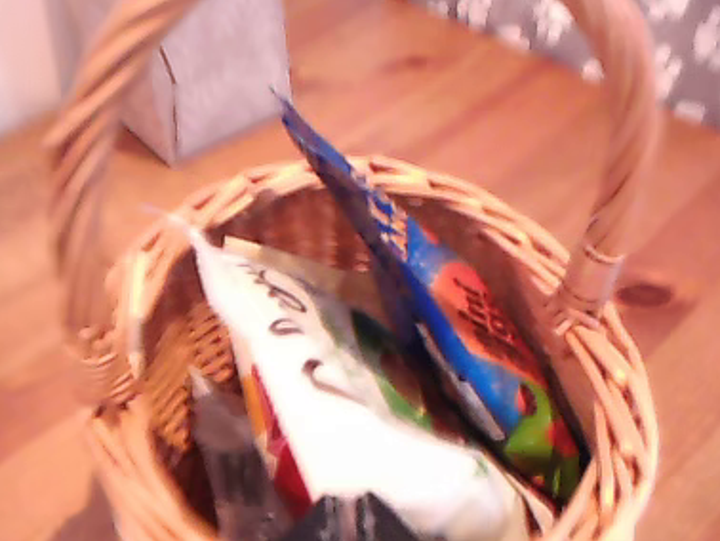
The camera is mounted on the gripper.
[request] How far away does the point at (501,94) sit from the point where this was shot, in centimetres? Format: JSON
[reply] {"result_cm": 59.8}
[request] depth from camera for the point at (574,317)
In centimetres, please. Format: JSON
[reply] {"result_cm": 29.6}
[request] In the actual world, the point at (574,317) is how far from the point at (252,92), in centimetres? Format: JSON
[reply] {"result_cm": 32.1}
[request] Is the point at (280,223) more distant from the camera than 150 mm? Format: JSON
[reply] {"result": true}
